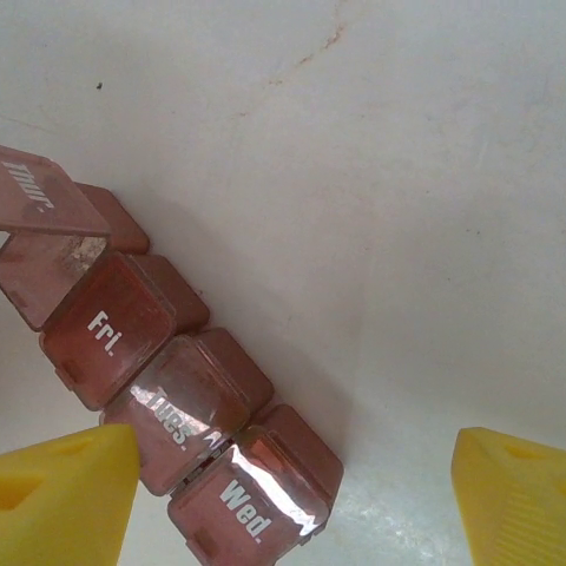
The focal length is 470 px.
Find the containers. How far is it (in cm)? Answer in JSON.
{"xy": [175, 390], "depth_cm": 11.5}
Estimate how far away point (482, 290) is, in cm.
11.3
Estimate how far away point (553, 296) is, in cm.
10.8
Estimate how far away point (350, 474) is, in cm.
12.7
